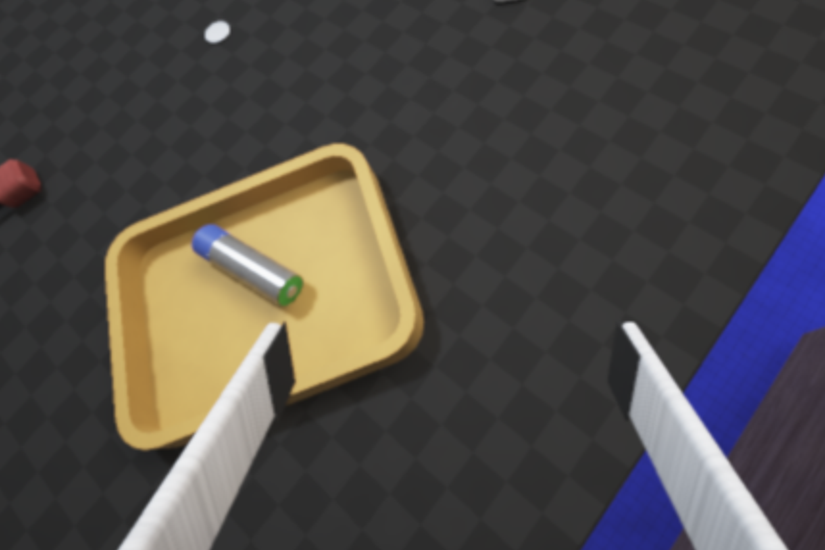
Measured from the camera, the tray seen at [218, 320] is 283 millimeters away.
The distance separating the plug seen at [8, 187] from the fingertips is 379 millimeters.
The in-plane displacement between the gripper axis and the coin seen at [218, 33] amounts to 183 millimeters to the left and 83 millimeters up.
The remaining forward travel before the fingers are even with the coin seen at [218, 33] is 306 millimeters.
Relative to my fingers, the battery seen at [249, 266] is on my left.
